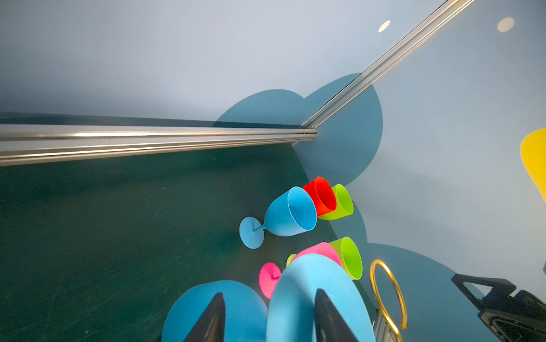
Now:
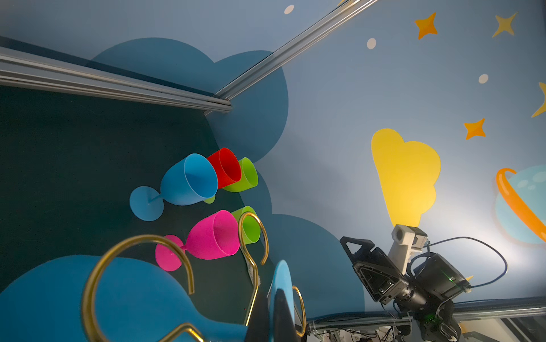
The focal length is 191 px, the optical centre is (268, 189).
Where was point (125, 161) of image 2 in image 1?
[236, 195]
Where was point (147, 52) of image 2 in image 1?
[253, 105]
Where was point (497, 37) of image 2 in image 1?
out of view
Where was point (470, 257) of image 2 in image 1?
out of view
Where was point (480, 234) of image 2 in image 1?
out of view
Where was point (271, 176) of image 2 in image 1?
[364, 201]
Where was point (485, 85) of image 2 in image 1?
out of view
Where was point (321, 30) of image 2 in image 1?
[424, 33]
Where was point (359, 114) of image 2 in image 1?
[496, 117]
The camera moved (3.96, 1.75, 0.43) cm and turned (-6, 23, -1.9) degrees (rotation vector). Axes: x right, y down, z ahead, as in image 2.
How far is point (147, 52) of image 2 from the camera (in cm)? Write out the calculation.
Match in image 1: (253, 105)
Lens distortion: small, but non-square pixels can throw off triangulation
Depth: about 38.1 cm
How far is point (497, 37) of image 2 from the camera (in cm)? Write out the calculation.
Match in image 1: out of view, so can't triangulate
Depth: about 48.8 cm
